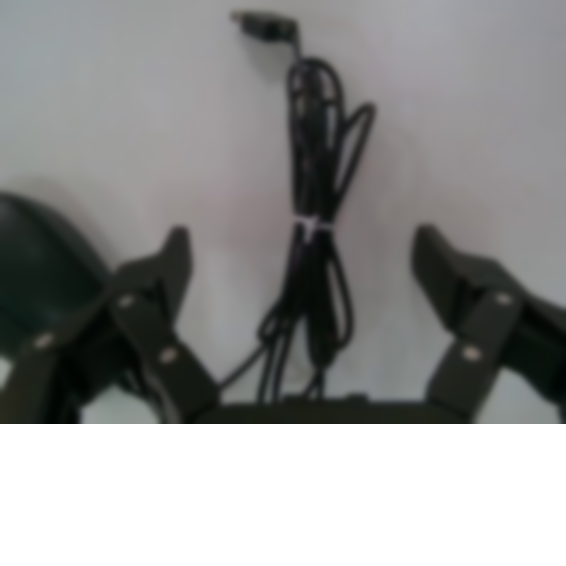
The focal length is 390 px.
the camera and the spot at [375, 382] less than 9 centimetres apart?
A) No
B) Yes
A)
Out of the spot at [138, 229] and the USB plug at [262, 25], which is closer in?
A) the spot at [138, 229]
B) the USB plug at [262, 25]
B)
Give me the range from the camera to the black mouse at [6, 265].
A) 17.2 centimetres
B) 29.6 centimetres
A)
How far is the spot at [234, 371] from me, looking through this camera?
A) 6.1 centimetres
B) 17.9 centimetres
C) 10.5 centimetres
B)
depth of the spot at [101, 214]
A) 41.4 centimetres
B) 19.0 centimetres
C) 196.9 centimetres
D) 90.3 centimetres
B)
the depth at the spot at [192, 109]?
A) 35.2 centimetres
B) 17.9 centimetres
B)
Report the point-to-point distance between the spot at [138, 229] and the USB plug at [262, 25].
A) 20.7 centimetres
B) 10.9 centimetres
B)
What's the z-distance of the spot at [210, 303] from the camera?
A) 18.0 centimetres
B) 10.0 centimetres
A)
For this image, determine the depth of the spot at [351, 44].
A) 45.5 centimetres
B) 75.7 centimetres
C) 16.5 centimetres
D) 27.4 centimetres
C)
